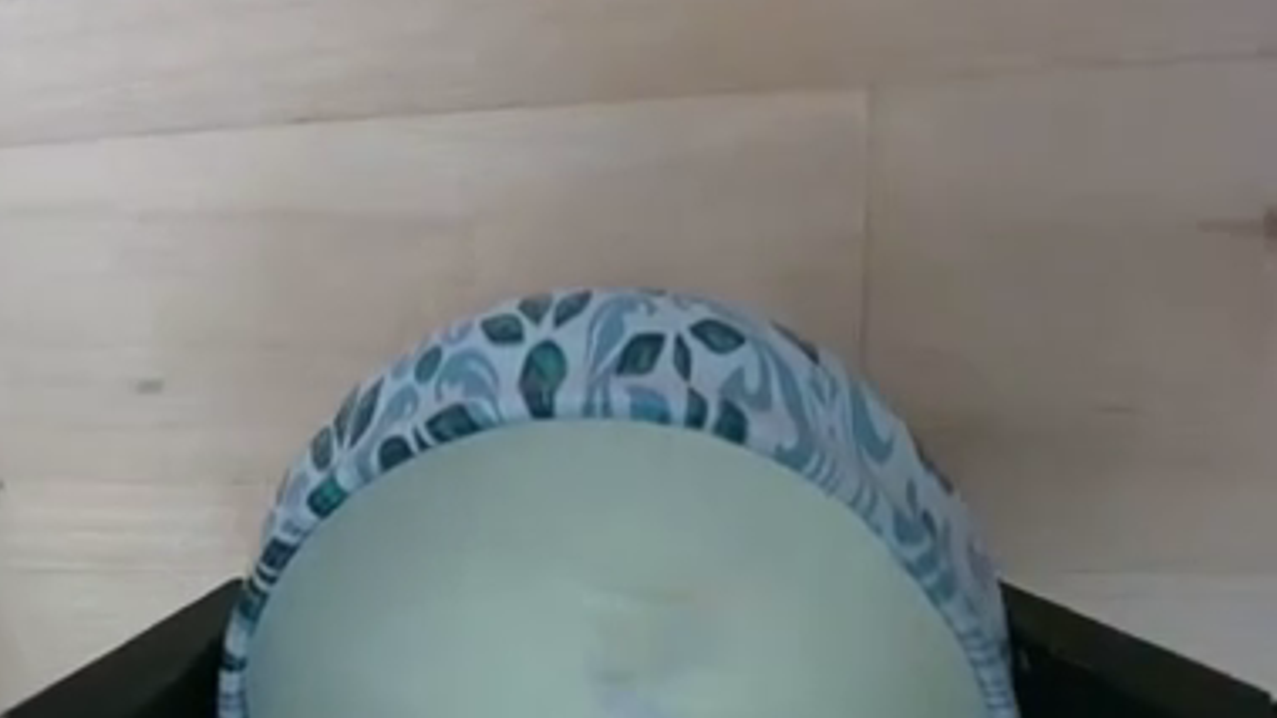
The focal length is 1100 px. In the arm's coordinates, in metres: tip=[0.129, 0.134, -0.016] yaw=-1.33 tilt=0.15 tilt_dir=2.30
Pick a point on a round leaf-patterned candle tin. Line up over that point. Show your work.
Round leaf-patterned candle tin: at (618, 659)
Where the gripper would land: (584, 608)
Error right in the image: about 0.004 m
Error up in the image: about 0.011 m (measured parallel to the ground, though from here the point appears below the landing spot)
Image right, in the arm's axes = (cos(yaw), sin(yaw)) = (cos(-1.33), sin(-1.33)) = (0.238, -0.971)
Image up, in the arm's axes = (-sin(yaw), cos(yaw)) = (0.971, 0.238)
Move = error right * image right + error up * image up = 0.004 * (0.238, -0.971) + 0.011 * (0.971, 0.238) = (0.012, -0.001) m
Goal = tip + move = (0.129, 0.134) + (0.012, -0.001) = (0.141, 0.133) m
Length of the move = sqrt(0.012^2 + (-0.001)^2) = 0.012 m
Lined up before moving (within 0.02 m)? 0.012 < 0.02, so yes
